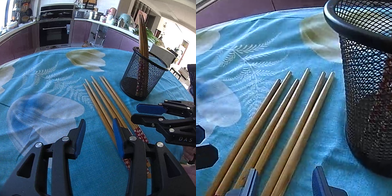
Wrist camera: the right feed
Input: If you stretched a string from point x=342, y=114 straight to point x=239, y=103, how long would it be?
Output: 10.8 centimeters
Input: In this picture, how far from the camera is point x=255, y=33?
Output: 30.7 centimeters
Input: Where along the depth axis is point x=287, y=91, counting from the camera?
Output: 20.3 centimeters
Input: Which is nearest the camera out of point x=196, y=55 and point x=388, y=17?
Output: point x=388, y=17
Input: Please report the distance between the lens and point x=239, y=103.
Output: 20.8 centimeters
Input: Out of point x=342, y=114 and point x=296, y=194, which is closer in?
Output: point x=296, y=194
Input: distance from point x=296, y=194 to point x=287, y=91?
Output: 10.7 centimeters
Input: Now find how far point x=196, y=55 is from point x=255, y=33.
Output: 12.9 centimeters
